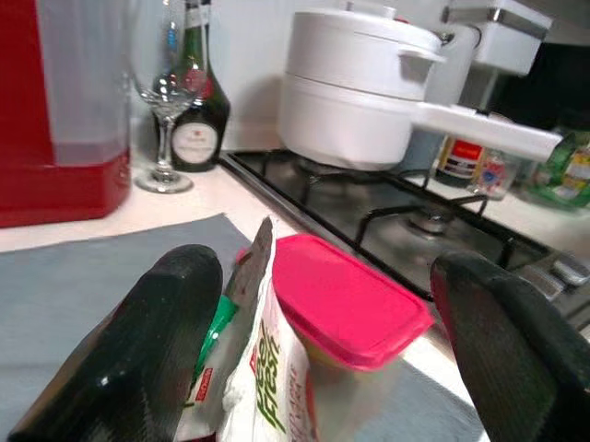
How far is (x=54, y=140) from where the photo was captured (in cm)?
29.0

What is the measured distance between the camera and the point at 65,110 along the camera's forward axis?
28.5 cm

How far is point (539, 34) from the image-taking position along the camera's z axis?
829 millimetres

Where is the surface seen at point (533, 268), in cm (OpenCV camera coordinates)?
(20.8, 4.0, 32.6)

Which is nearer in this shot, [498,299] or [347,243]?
[498,299]

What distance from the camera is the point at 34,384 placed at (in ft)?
0.609

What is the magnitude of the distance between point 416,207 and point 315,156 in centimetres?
13.4

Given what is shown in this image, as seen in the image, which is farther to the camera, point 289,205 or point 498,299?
point 289,205

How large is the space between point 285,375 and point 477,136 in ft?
1.349

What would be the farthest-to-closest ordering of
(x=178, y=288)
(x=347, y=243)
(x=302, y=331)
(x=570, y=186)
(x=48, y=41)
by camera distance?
(x=570, y=186) → (x=347, y=243) → (x=48, y=41) → (x=302, y=331) → (x=178, y=288)

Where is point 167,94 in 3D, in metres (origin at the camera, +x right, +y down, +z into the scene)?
(-0.143, -0.142, 0.414)

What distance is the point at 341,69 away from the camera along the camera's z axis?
0.410m

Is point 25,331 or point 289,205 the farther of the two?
point 289,205

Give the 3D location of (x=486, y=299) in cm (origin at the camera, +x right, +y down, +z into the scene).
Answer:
(3.8, 1.5, 7.5)

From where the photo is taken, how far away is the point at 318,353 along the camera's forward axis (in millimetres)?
165

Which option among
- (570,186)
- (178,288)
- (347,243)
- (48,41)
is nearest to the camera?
(178,288)

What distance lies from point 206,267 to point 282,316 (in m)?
0.060

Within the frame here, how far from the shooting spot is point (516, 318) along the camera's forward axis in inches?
2.62

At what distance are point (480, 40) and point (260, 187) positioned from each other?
23.52 inches

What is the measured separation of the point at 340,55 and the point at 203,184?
21.6cm

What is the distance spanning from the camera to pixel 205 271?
8.6 centimetres

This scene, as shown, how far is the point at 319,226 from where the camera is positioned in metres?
0.375

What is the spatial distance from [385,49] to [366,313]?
0.325 meters
